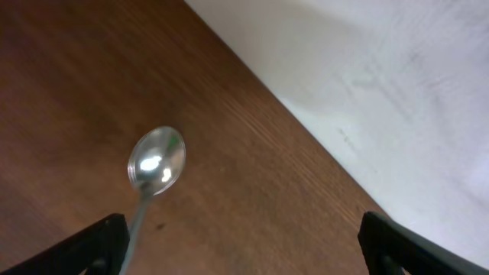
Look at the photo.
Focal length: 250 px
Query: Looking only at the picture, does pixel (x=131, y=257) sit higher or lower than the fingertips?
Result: lower
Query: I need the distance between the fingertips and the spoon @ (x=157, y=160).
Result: 2.9 inches
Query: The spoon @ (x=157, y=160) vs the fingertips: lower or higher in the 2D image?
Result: higher
